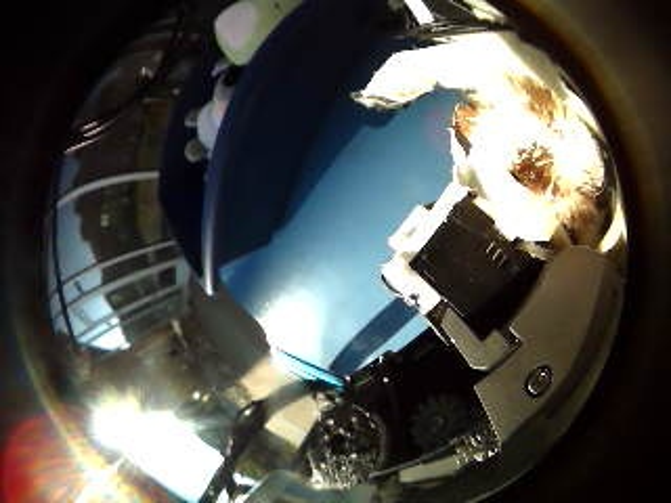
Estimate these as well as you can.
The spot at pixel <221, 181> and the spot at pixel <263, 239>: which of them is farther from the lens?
spot at pixel <263, 239>
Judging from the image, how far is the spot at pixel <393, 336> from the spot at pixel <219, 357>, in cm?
471.5
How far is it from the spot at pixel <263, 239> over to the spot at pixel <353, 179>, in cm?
11.5
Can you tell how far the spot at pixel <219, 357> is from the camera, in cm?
284.0
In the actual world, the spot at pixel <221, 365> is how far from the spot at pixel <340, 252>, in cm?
499.1
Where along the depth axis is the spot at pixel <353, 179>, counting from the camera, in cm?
14.0
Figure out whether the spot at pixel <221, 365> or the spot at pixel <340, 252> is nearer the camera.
spot at pixel <340, 252>
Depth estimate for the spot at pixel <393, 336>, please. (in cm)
16.8
